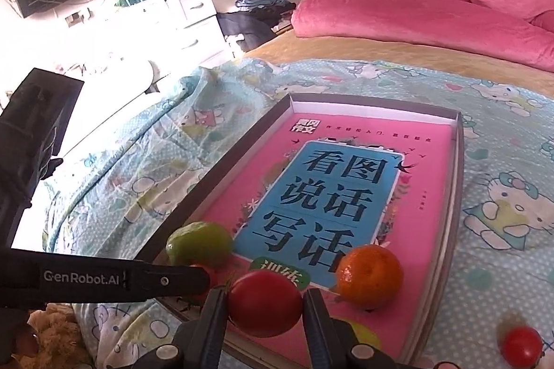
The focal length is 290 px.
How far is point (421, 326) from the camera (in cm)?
14.7
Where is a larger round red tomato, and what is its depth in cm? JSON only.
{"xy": [265, 304], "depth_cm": 11.0}
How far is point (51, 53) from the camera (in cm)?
91.3
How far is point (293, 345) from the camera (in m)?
0.178
